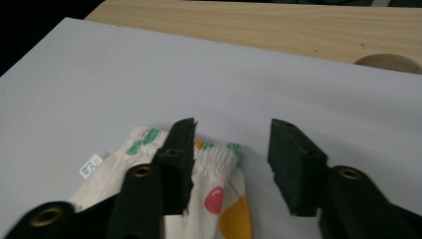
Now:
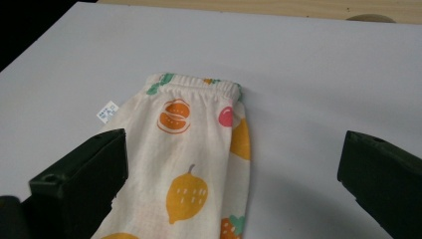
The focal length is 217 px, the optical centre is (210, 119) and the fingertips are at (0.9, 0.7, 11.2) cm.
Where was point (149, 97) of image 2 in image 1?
[128, 159]
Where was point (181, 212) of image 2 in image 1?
out of view
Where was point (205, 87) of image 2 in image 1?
[194, 154]
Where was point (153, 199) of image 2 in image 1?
out of view
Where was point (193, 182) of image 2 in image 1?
out of view
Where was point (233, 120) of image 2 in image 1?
[222, 204]
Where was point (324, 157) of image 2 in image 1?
out of view
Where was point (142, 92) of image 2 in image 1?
[124, 148]
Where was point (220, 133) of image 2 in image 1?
[204, 222]
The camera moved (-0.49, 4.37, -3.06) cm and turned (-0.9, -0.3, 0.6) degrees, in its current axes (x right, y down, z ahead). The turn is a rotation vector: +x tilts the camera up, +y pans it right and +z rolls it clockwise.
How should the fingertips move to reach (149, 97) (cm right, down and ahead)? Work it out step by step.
Match in image 1: (128, 159)
Lens distortion: small
With the camera's turn undone = (128, 159) rotated by (0.9, 0.3, -0.6) degrees = (130, 156)
Shift in y = 156 - 97 = 59 px
Pixels from centre = 156 - 119 = 37 px
Depth = (focal length · move down - pixels from centre · move ahead) / shift = (217 · 4.37 - 37 · (-3.06)) / 59 = (948.29 - (-113.22)) / 59 = 1061.51 / 59 = 18.0 cm
Right of the camera = (x - centre x) · depth / focal length = (149 - 210) · 18.0 / 217 = -5.1 cm
Down from the camera = (y - centre y) · depth / focal length = (97 - 119) · 18.0 / 217 = -1.8 cm
Offset = (right, down, depth) - fingertips = (-5.1, -1.8, 18.0) - (0.9, 0.7, 11.2) = (-6.0, -2.5, 6.8) cm
Between the fingers? no
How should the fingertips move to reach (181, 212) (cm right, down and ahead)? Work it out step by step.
Match in image 1: out of view, so can't triangulate
Depth ≈ 13.9 cm
Right of the camera = (x - centre x) · depth / focal length = (181 - 210) · 13.9 / 217 = -1.9 cm
Down from the camera = (y - centre y) · depth / focal length = (212 - 119) · 13.9 / 217 = 6.0 cm
Offset = (right, down, depth) - fingertips = (-1.9, 6.0, 13.9) - (0.9, 0.7, 11.2) = (-2.8, 5.3, 2.7) cm
Between the fingers? no
